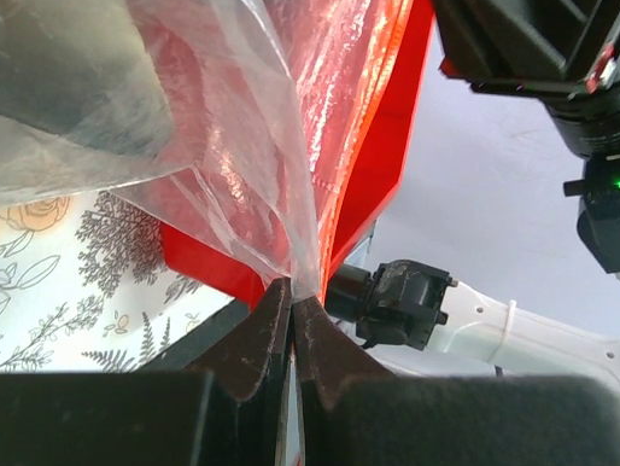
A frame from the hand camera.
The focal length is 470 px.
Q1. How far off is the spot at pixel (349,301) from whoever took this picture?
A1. 20.2 inches.

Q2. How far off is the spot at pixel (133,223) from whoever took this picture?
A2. 9.0 inches.

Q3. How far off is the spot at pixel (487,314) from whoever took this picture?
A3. 18.6 inches.

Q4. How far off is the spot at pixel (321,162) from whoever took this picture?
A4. 5.3 inches.

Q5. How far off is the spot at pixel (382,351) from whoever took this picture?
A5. 34.7 inches.

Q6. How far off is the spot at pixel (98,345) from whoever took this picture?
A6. 9.0 inches.

